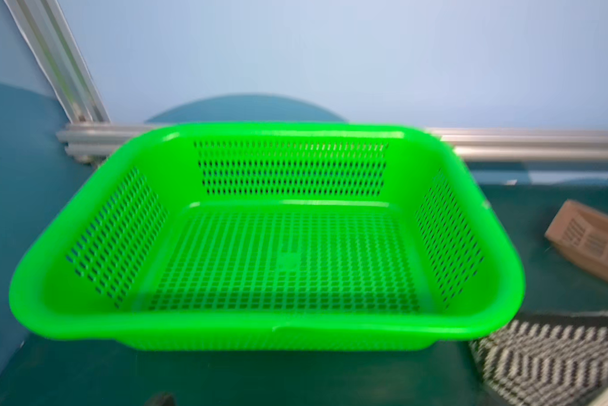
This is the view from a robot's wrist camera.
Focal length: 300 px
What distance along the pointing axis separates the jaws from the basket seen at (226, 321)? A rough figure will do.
about 7 centimeters

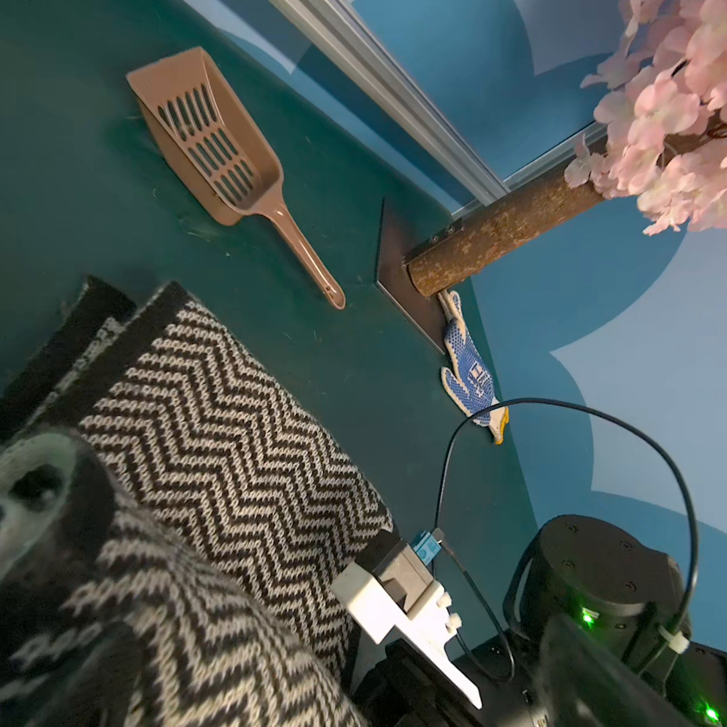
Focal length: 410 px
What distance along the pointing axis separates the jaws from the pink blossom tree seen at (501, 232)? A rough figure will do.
about 37 centimeters

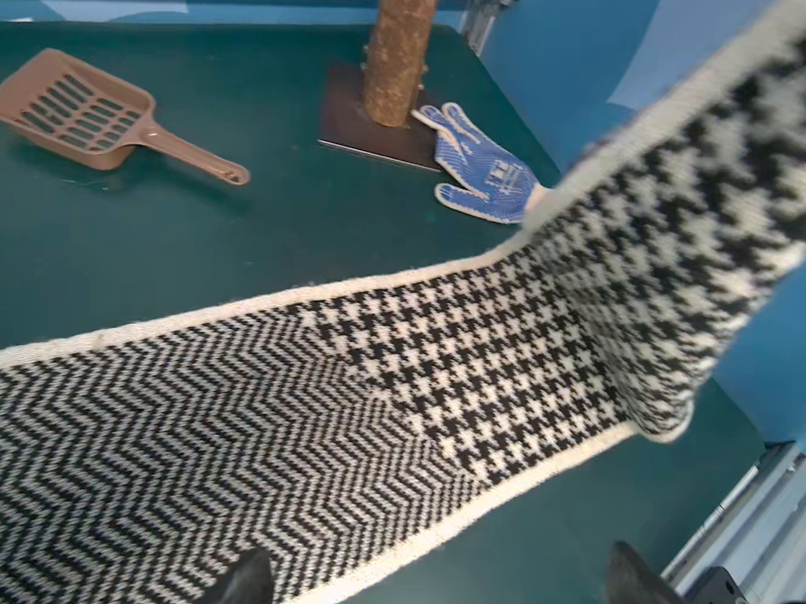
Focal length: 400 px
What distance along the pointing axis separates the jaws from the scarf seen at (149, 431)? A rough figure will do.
about 15 centimeters

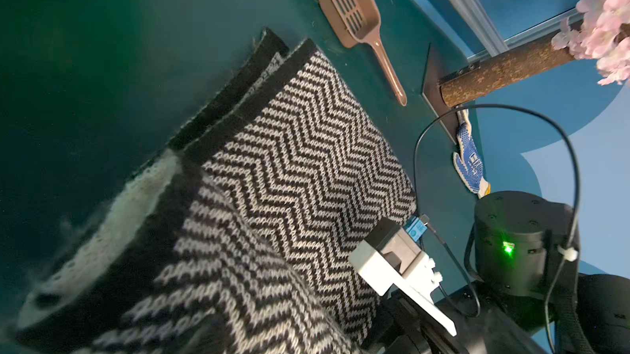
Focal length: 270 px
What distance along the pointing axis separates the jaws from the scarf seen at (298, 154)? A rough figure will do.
about 14 centimeters

